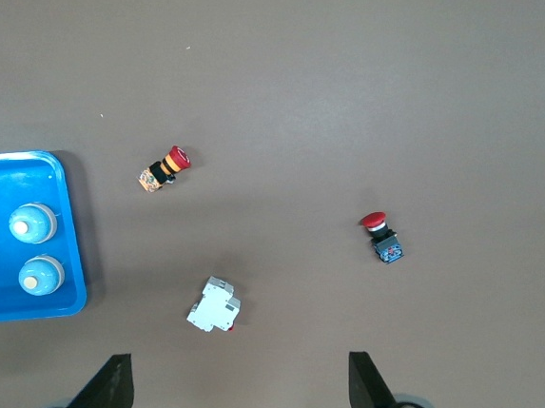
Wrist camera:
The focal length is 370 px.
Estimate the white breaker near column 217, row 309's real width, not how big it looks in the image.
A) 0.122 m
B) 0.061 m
B
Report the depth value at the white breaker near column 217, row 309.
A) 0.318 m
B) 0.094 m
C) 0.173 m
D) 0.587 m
D
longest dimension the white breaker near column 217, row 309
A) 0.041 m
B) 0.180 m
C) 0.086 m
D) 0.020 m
C
